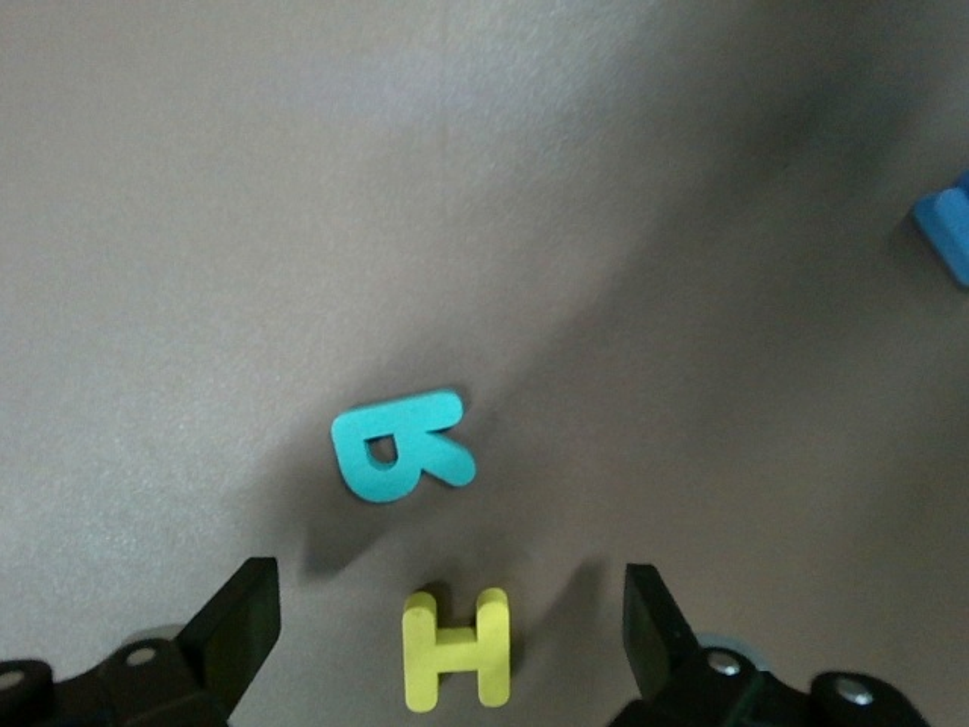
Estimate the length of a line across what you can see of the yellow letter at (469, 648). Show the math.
True size ≈ 2.8 cm
Endpoints: (405, 652), (509, 647)
Size in pixels = sqrt((509 - 405)^2 + (652 - 647)^2) = 104 px
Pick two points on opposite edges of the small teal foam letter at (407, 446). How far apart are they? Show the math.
True size ≈ 2.9 cm
Endpoints: (338, 462), (448, 438)
Size in pixels = sqrt((448 - 338)^2 + (462 - 438)^2) = 113 px
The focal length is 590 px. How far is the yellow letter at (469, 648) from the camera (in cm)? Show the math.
Depth = focal length * true size / size in pixels = 590 * 2.8 / 104 = 15.9 cm
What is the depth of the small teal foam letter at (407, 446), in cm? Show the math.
Depth = focal length * true size / size in pixels = 590 * 2.9 / 113 = 15.1 cm
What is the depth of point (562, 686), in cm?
17.2
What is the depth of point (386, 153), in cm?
14.9
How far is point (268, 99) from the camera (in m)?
0.145
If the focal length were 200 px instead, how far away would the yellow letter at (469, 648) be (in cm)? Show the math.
Depth = focal length * true size / size in pixels = 200 * 2.8 / 104 = 5.4 cm
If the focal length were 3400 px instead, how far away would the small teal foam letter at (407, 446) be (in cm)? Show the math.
Depth = focal length * true size / size in pixels = 3400 * 2.9 / 113 = 87.3 cm
